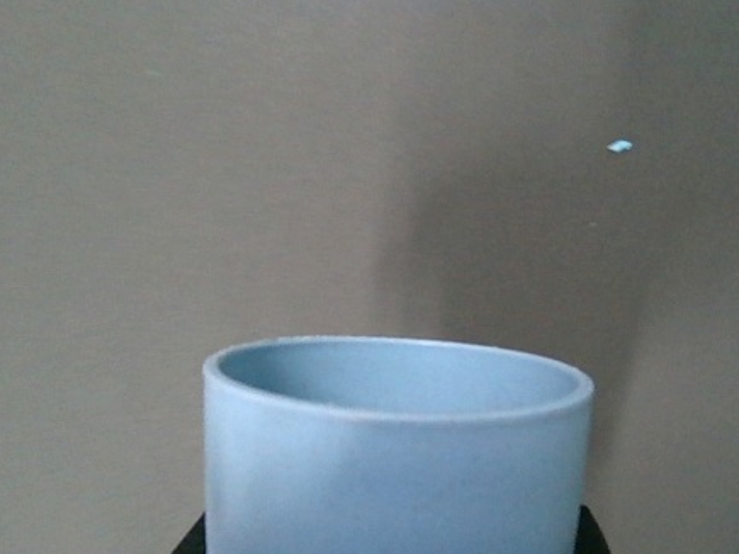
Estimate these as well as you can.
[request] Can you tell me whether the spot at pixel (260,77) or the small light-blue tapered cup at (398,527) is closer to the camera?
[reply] The small light-blue tapered cup at (398,527).
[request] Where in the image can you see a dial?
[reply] Not visible.
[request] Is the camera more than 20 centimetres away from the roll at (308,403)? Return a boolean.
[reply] No roll in view.
